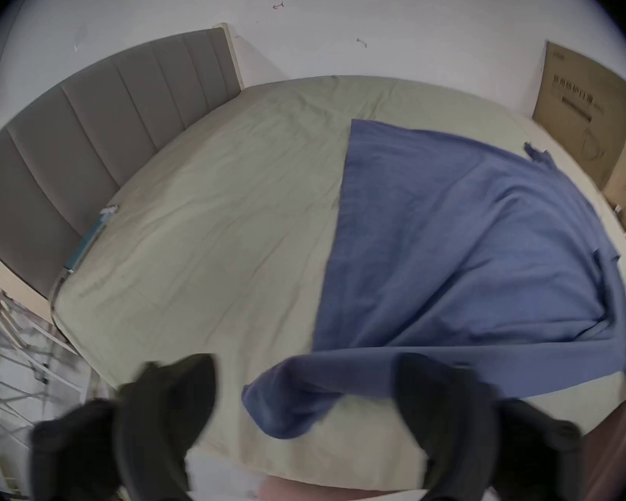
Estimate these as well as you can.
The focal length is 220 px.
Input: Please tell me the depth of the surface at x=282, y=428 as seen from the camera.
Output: 11.0cm.
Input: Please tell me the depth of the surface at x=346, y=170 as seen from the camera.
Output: 28.0cm.
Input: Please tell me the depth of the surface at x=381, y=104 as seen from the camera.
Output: 46.2cm.
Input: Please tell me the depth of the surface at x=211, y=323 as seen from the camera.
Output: 16.7cm.
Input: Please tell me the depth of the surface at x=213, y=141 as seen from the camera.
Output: 41.9cm.
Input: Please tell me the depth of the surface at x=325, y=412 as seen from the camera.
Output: 12.1cm.
